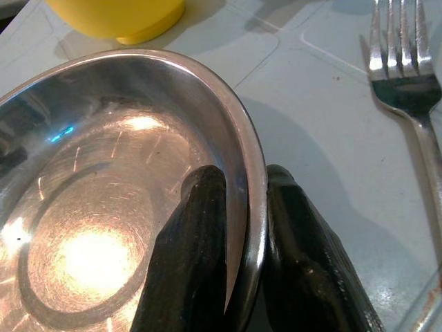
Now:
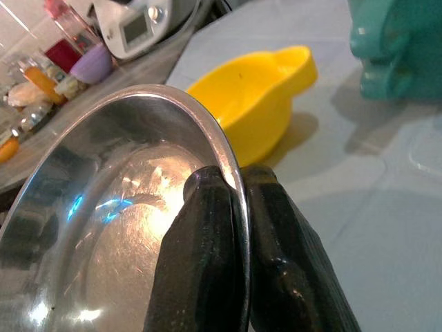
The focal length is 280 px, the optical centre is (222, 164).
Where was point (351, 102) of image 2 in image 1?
out of view
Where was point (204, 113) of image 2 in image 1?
moved
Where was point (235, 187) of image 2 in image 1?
moved
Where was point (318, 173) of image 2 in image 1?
[214, 49]
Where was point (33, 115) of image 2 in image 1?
out of view
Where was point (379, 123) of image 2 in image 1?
[283, 2]
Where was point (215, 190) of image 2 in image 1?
on the gripper
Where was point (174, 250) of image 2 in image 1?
on the gripper
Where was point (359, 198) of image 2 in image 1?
[247, 72]
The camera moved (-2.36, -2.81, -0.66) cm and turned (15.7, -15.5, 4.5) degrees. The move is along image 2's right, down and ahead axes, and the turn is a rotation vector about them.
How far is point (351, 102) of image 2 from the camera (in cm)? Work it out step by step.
Same point in image 1: out of view, so can't triangulate
Depth by eye ≈ 20.4 cm
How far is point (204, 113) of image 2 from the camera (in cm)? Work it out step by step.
Same point in image 1: it moved, so can't triangulate
Depth by eye ≈ 10.1 cm
